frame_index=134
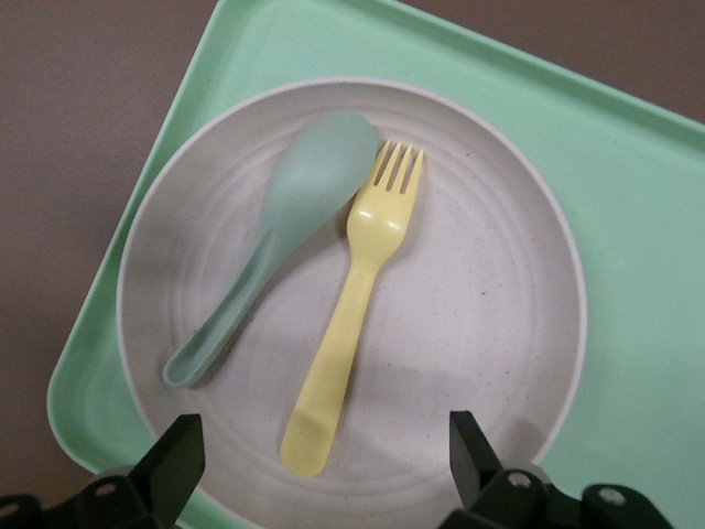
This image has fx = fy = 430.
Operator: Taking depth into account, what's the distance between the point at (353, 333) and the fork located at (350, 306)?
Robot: Approximately 0.5 inches.
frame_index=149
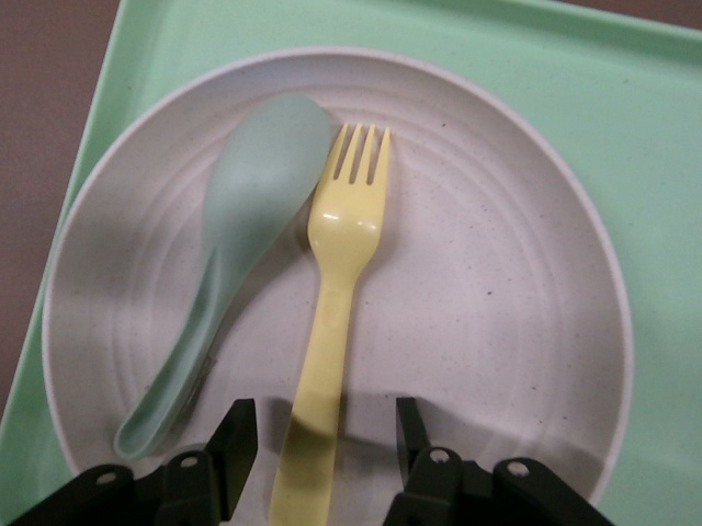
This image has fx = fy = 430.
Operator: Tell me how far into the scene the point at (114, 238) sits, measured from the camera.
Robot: Approximately 6.3 inches.
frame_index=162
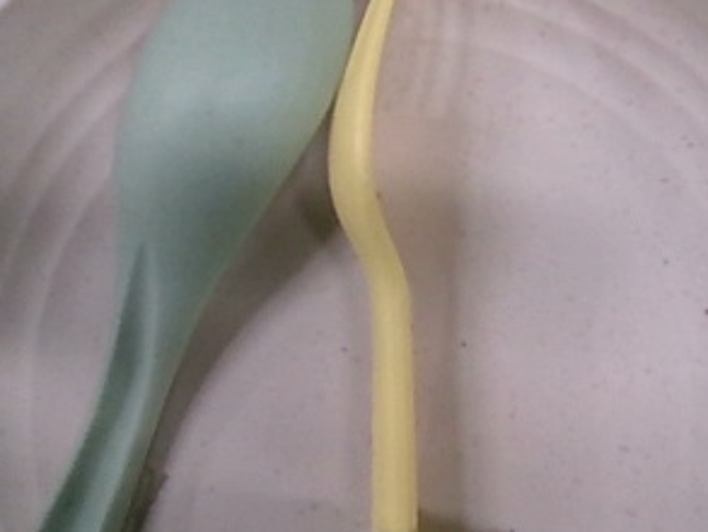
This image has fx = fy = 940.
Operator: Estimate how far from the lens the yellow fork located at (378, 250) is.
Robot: Approximately 6.4 inches.
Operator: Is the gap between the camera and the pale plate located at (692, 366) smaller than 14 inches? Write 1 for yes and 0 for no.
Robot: 1
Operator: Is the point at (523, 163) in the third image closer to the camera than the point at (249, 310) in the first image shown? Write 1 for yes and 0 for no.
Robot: 1
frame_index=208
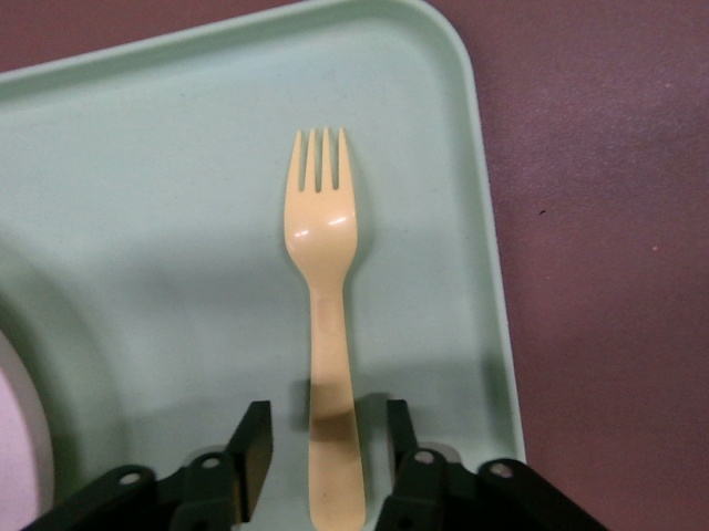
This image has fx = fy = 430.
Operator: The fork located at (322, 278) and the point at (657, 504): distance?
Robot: Approximately 5.9 inches.
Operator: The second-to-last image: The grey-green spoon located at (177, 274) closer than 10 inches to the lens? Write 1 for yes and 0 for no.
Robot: 1
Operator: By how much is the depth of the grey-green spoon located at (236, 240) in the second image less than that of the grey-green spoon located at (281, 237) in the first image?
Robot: 1.5 inches.
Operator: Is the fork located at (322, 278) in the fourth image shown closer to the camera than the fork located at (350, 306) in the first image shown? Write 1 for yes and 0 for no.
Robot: 1
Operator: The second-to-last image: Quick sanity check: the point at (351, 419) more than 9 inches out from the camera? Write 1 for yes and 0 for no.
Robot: 0
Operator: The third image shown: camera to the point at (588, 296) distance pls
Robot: Approximately 6.4 inches.
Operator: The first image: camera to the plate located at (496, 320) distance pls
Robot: Approximately 7.4 inches.
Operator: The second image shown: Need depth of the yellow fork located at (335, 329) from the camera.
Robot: Approximately 6.1 inches.
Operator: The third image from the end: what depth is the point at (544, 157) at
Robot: Approximately 5.0 inches.
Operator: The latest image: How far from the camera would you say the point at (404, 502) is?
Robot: Approximately 3.6 inches.
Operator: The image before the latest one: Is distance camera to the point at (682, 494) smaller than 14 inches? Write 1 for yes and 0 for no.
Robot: 1
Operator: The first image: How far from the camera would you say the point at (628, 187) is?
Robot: Approximately 7.3 inches.
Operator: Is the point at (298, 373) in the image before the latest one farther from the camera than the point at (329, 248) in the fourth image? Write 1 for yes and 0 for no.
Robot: 1
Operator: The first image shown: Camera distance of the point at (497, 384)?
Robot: Approximately 7.5 inches.
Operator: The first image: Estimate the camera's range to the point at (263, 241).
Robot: Approximately 7.3 inches.
